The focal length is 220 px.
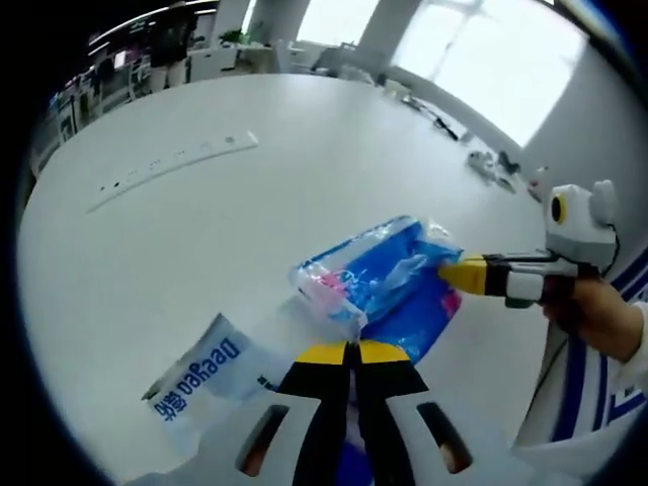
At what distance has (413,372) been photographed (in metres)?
0.078

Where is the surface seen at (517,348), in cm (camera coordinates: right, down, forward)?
(25.7, 14.6, 21.6)

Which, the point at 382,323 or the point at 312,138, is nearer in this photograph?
the point at 382,323

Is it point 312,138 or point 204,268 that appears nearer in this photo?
point 204,268

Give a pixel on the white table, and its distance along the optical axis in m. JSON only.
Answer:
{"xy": [203, 233], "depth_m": 0.178}

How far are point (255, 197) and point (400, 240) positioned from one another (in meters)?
0.163

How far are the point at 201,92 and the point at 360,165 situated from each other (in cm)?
53.2

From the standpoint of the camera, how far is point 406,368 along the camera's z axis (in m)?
0.081

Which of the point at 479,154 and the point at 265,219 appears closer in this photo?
the point at 265,219

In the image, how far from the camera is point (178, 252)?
0.518 ft

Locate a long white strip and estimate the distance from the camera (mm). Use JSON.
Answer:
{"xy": [171, 168], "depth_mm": 208}

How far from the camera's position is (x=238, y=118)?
321 mm

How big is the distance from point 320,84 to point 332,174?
62.6cm

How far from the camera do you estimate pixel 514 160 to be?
138.3cm

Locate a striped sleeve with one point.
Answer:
[578,395]

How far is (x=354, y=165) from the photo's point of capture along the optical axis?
1.059 feet

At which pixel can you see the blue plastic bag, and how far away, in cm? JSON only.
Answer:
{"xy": [390, 284], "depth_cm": 14.1}

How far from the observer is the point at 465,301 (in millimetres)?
234

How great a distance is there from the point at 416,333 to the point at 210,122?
0.457m

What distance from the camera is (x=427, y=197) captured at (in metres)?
0.340

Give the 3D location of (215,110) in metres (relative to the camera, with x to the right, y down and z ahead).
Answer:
(-0.277, -0.298, 0.324)
